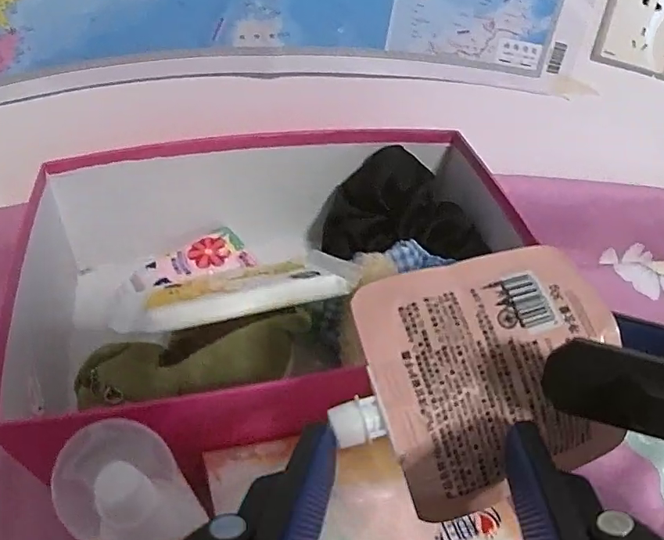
what depth is the pink spouted pouch located at [487, 371] at

About 11.9 centimeters from the camera.

Distance from camera: which is greater, the black cloth located at [401, 207] or the pink box located at [166, 418]?

The farther one is the black cloth.

How far would I have to move to get from the pink spouted pouch located at [487, 371] to the flowered pack located at [206, 257] in a straight line?

Straight line: 22.5 centimeters.

Is it the case that point [332, 456] lies farther from the camera than the green plush located at [182, 363]?

no

